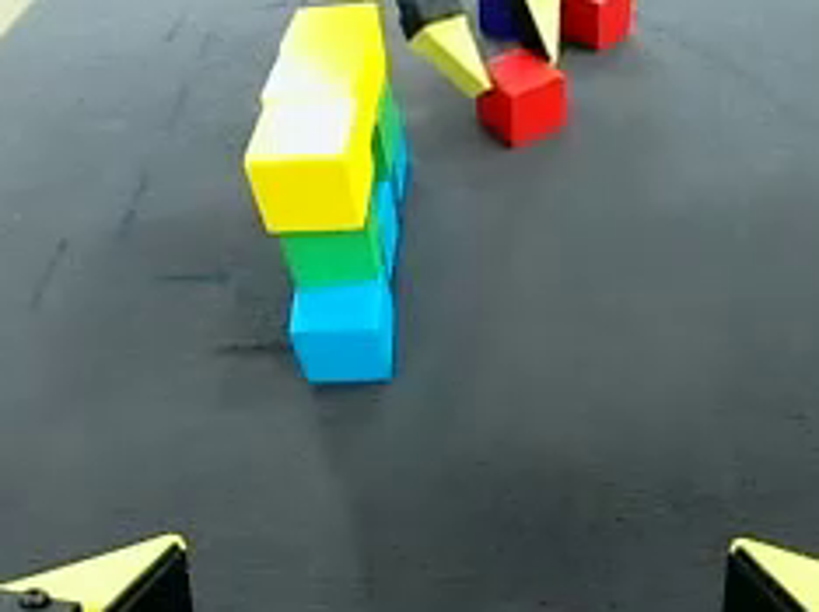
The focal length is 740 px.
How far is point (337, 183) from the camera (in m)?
0.209
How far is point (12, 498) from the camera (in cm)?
23.4
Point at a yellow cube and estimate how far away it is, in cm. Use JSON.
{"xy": [306, 162], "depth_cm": 20.4}
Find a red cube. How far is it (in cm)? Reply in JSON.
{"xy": [526, 106], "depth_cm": 32.4}
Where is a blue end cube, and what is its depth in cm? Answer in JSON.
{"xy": [344, 319], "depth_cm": 23.8}
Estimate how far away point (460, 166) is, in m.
0.330
